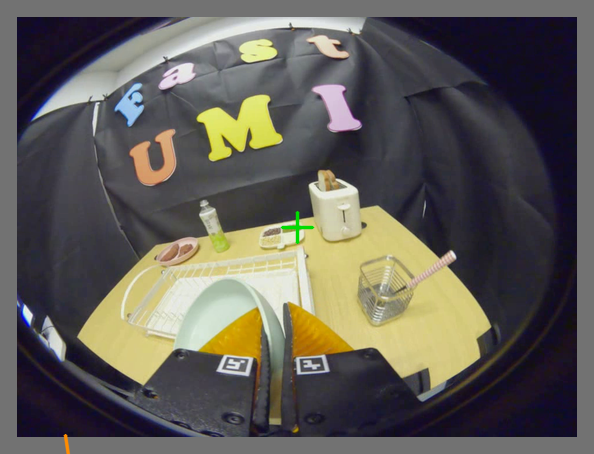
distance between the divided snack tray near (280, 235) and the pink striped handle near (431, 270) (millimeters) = 544
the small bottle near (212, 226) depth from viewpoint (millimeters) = 613
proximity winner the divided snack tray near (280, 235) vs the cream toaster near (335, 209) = cream toaster
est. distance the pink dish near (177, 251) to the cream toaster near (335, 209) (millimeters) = 671
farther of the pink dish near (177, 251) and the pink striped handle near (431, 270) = pink dish
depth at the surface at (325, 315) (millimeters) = 331
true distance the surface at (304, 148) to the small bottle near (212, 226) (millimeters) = 534
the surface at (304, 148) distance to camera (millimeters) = 761
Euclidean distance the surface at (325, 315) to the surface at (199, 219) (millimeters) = 794
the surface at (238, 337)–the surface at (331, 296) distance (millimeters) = 325
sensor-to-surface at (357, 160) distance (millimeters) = 801
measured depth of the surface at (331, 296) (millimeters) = 379
